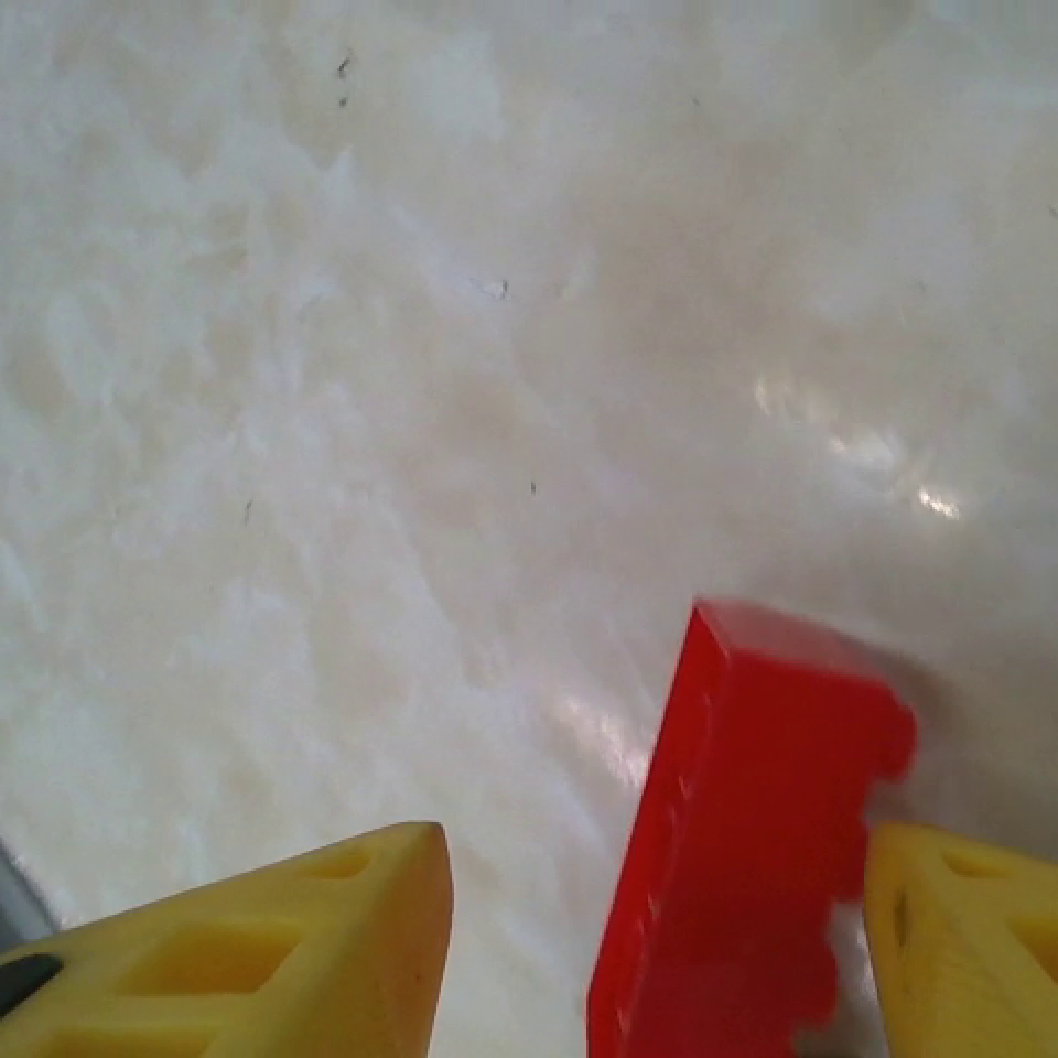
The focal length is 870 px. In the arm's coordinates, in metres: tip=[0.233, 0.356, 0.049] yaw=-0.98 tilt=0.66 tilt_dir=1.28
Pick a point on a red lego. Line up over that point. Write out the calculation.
Red lego: at (752, 838)
Spot straight below the gripper: (665, 861)
Gap right in the image ≈ 0.009 m
Gap up in the image ≈ 0.002 m
Image right, in the arm's axes = (cos(yaw), sin(yaw)) = (cos(-0.98), sin(-0.98)) = (0.557, -0.830)
Image up, in the arm's axes = (-sin(yaw), cos(yaw)) = (0.830, 0.557)
Move = gap right · image right + gap up · image up = 0.009 · (0.557, -0.830) + 0.002 · (0.830, 0.557) = (0.007, -0.006) m
Target = tip + move = (0.233, 0.356) + (0.007, -0.006) = (0.240, 0.350) m
Distance to move = √(0.007² + (-0.006)²) = 0.009 m
Lined up already (within 0.02 m)? 0.009 < 0.02, so yes
